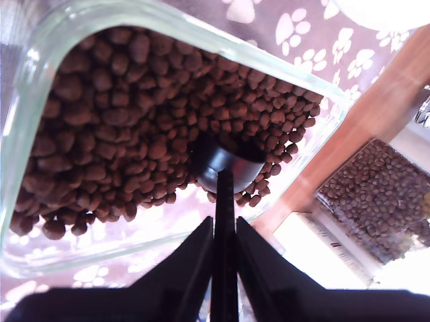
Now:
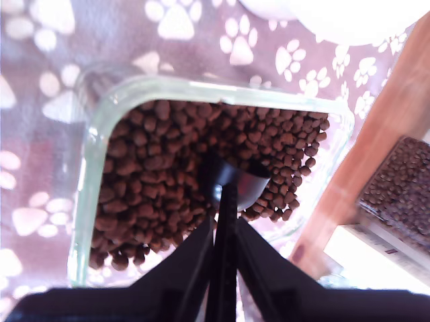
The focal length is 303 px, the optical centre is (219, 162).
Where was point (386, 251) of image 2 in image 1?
[331, 243]
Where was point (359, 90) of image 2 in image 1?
[349, 82]
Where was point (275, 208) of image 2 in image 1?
[243, 193]
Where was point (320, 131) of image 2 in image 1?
[309, 116]
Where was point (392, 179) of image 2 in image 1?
[353, 177]
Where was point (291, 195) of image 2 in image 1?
[264, 182]
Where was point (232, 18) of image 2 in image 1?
out of view
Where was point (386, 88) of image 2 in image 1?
[373, 87]
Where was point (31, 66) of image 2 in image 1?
out of view
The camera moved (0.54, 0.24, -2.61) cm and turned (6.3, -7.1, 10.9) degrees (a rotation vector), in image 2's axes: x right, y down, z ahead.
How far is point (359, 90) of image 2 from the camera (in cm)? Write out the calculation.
In image 1: (349, 82)
Lens distortion: small
With the camera's turn undone = (349, 82) rotated by (-6.3, 7.1, -10.9) degrees = (376, 86)
Disparity in x = 376 − 359 = 17 px
Pixels from centre = 376 − 219 = 157 px
Depth = (focal length × move right − pixels from centre × move ahead) / disparity = (303 × 0.54 − 157 × (-2.61)) / 17 = (163.62 − (-409.77)) / 17 = 573.39 / 17 = 33.7 cm
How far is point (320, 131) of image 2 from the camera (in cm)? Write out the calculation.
In image 1: (309, 116)
Lens distortion: small
With the camera's turn undone = (309, 116) rotated by (-6.3, 7.1, -10.9) degrees = (342, 128)
Disparity in x = 342 − 320 = 22 px
Pixels from centre = 342 − 219 = 123 px
Depth = (focal length × move right − pixels from centre × move ahead) / disparity = (303 × 0.54 − 123 × (-2.61)) / 22 = (163.62 − (-321.03)) / 22 = 484.65 / 22 = 22.0 cm
